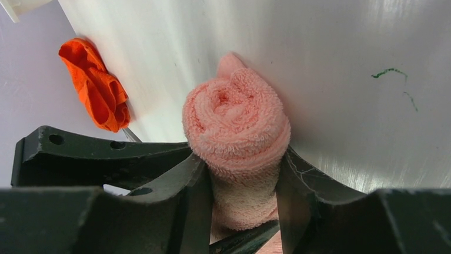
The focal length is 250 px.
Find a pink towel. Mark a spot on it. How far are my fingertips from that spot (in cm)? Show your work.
Where the fingertips would meet: at (245, 142), depth ≈ 15.0 cm
Pink towel: at (236, 121), depth ≈ 11.5 cm
Forward = object depth − fingertip depth = 11.5 − 15.0 = -3.5 cm
Right of the fingertips ≈ -0.4 cm
Down from the fingertips ≈ -1.3 cm
Distance = √(forward² + right² + down²) = √((-3.5)² + (-0.4)² + (-1.3)²) = 3.8 cm
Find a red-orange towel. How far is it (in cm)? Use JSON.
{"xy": [103, 96], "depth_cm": 45.7}
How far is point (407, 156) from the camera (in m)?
0.095
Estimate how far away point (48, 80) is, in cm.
57.1
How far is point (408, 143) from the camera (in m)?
0.092
